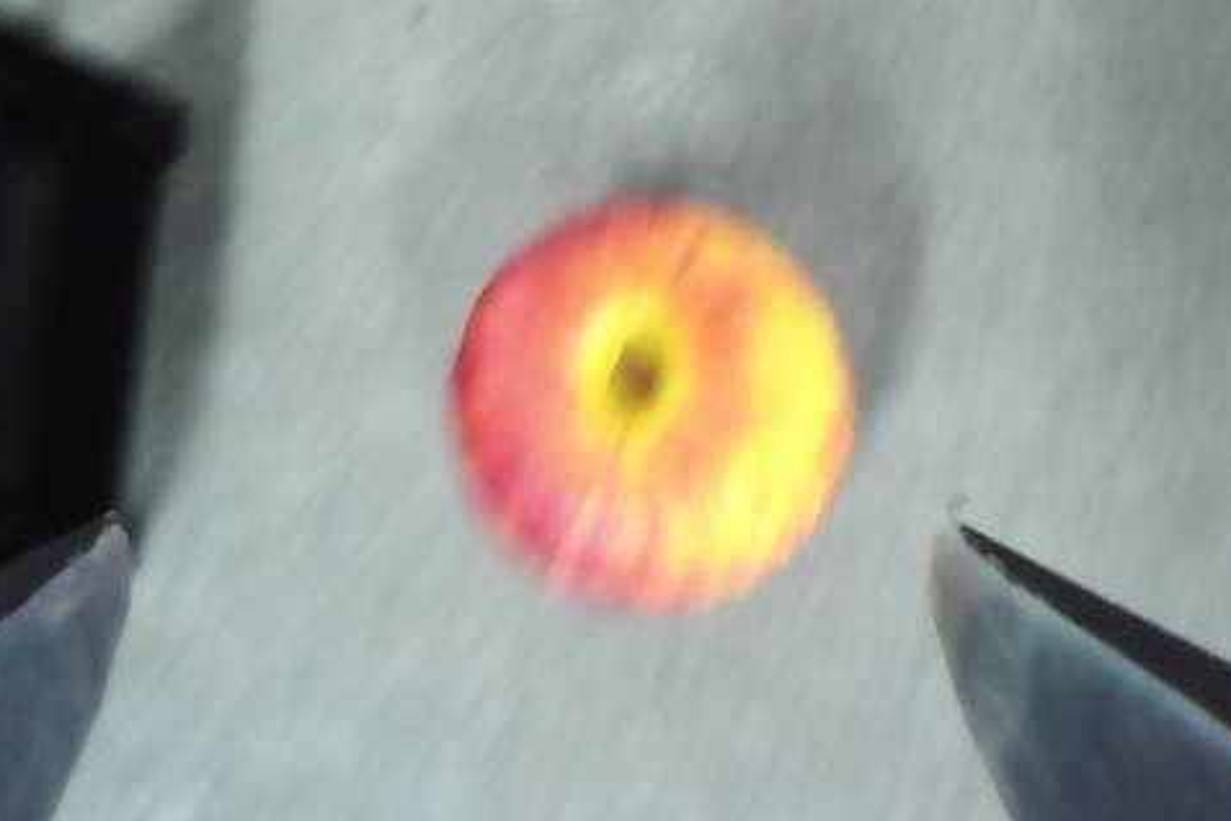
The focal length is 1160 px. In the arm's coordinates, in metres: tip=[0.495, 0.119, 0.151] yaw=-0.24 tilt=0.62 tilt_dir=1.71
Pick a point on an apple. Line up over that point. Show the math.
Apple: pixel (654, 398)
Going straight down, the gripper lands at: (639, 553)
Error right in the image ≈ 0.004 m
Error up in the image ≈ 0.026 m
Image right, in the arm's axes = (cos(yaw), sin(yaw)) = (cos(-0.24), sin(-0.24)) = (0.971, -0.238)
Image up, in the arm's axes = (-sin(yaw), cos(yaw)) = (0.238, 0.971)
Move = error right × image right + error up × image up = 0.004 × (0.971, -0.238) + 0.026 × (0.238, 0.971) = (0.010, 0.024) m
Target = tip + move = (0.495, 0.119) + (0.010, 0.024) = (0.505, 0.143) m
Length of the move = √(0.010² + 0.024²) = 0.026 m
Lined up before the move (within 0.02 m)? 0.026 ≥ 0.02, so no
